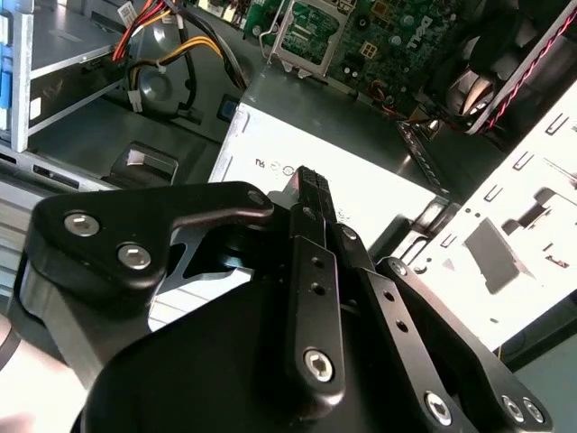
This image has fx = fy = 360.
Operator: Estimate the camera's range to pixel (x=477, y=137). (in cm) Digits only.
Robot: 23.2
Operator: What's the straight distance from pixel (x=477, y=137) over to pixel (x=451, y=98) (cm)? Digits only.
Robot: 3.6
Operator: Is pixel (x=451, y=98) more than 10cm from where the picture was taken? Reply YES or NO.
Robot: YES
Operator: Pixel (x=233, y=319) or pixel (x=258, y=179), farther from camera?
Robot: pixel (x=258, y=179)
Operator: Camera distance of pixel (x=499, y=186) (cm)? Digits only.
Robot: 19.4
